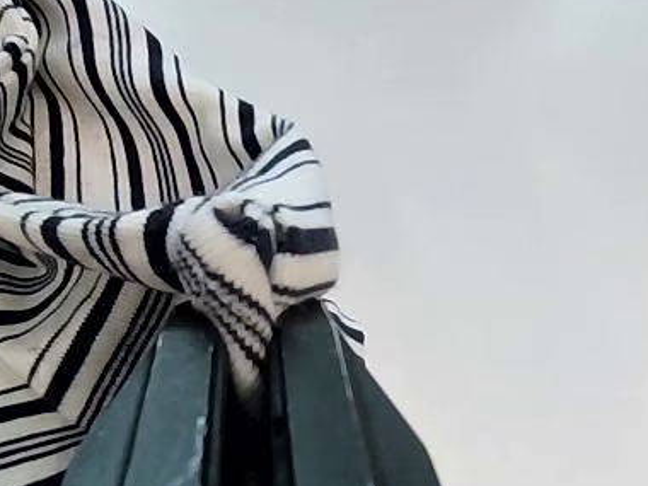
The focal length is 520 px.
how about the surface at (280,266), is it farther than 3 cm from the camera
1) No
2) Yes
2
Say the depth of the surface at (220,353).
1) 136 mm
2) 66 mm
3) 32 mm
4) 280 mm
2
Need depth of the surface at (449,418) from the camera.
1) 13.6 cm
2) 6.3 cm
1
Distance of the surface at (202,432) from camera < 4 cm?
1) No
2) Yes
1
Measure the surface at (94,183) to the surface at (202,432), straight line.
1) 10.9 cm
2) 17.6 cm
1
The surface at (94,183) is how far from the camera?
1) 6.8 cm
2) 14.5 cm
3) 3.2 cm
2
